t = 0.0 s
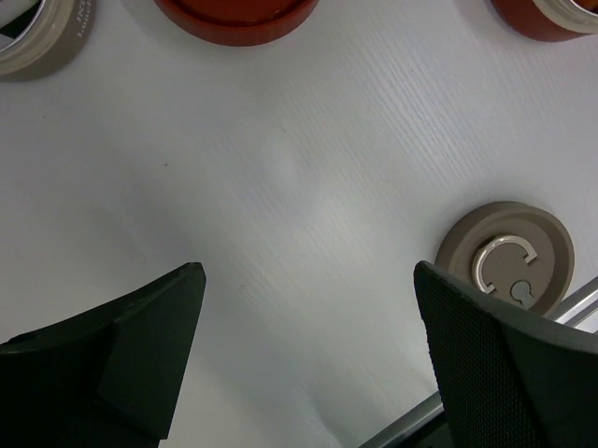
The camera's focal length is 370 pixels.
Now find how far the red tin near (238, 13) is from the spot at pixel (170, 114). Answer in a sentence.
A straight line from the spot at pixel (170, 114) to the red tin near (238, 13) would be 0.080 m long.

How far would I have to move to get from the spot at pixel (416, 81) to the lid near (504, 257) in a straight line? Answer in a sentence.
A straight line from the spot at pixel (416, 81) to the lid near (504, 257) would be 0.155 m long.

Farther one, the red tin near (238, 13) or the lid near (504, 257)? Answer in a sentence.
Seen from the camera, of the red tin near (238, 13) and the lid near (504, 257) the further one is the lid.

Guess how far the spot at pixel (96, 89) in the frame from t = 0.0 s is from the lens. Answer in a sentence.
The distance between the lens and the spot at pixel (96, 89) in the frame from t = 0.0 s is 0.237 m.

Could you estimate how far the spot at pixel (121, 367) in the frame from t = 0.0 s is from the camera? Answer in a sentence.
Measured from the camera, the spot at pixel (121, 367) in the frame from t = 0.0 s is 0.086 m away.

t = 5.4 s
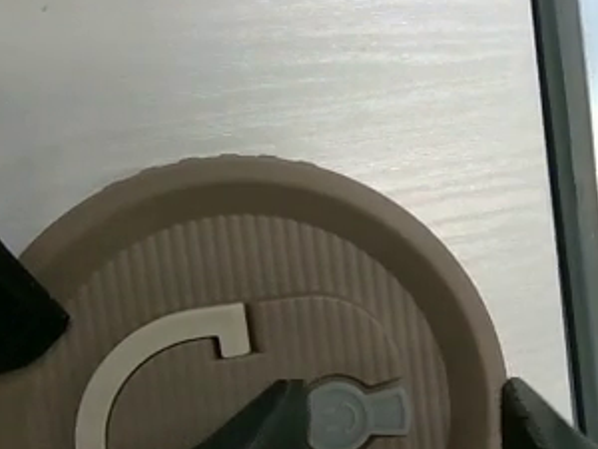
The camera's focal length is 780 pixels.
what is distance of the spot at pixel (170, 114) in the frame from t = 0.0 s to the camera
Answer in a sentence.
The spot at pixel (170, 114) in the frame from t = 0.0 s sits 0.247 m from the camera.

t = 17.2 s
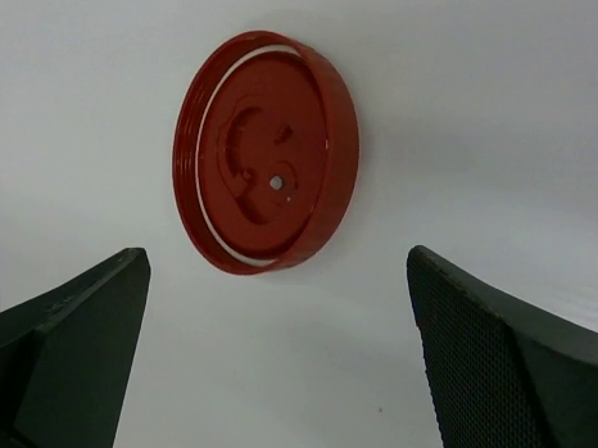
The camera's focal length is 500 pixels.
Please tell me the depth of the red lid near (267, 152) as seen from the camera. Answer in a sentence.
The distance from the camera to the red lid near (267, 152) is 0.244 m.

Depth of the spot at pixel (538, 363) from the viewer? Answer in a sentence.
From the viewpoint of this photo, the spot at pixel (538, 363) is 0.077 m away.

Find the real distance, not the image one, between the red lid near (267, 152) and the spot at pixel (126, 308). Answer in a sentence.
The red lid near (267, 152) and the spot at pixel (126, 308) sit about 0.133 m from each other.

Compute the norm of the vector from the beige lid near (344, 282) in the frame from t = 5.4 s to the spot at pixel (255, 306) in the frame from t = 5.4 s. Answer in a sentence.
The straight-line distance between the beige lid near (344, 282) in the frame from t = 5.4 s and the spot at pixel (255, 306) in the frame from t = 5.4 s is 0.019 m.

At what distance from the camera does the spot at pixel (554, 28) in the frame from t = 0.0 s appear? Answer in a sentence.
The z-distance from the camera to the spot at pixel (554, 28) in the frame from t = 0.0 s is 0.232 m.

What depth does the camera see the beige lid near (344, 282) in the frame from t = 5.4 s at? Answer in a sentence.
The camera is separated from the beige lid near (344, 282) in the frame from t = 5.4 s by 0.165 m.

